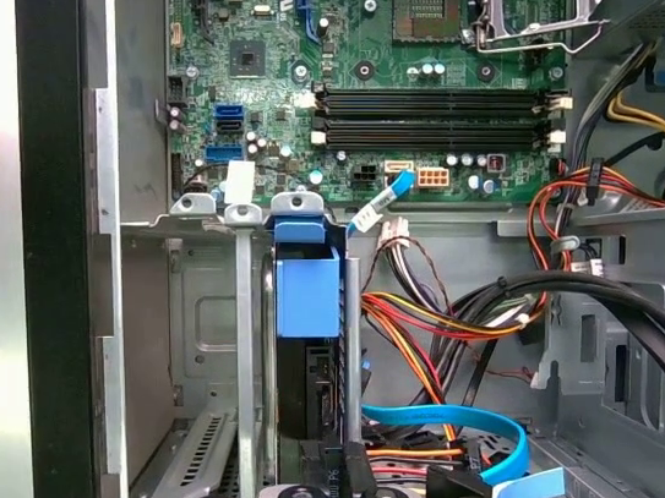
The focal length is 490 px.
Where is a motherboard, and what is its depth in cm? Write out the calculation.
Position in the image: (343, 82)
Edges: (168, 90), (562, 90)
Apparent span = 562 - 168 = 394 px
True span ≈ 24.2 cm
Depth = focal length * true span / apparent span = 490 * 24.2 / 394 = 30.1 cm
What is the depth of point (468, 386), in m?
0.321
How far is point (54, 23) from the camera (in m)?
0.142
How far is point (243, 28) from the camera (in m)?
0.300
